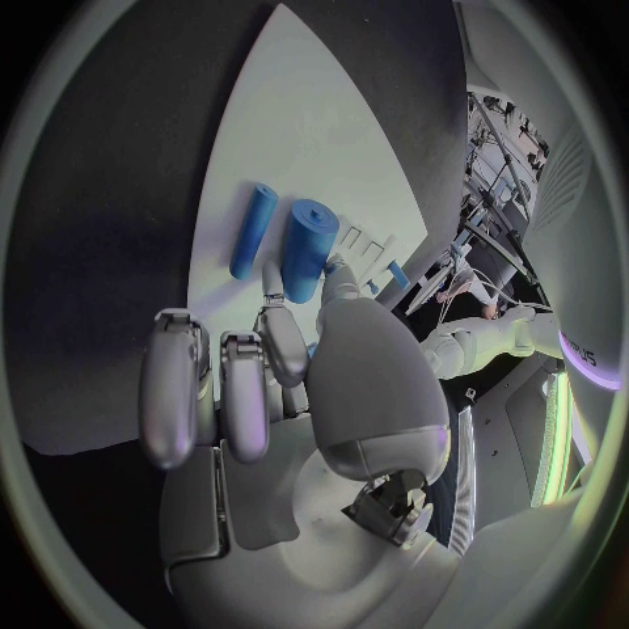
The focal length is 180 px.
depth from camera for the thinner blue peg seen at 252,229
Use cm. 9.1 centimeters
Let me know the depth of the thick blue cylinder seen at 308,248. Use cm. 10.2 centimeters
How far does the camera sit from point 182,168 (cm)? 6.2 centimeters
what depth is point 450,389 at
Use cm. 218.8 centimeters
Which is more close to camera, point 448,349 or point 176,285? point 176,285
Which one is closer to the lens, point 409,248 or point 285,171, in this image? point 285,171
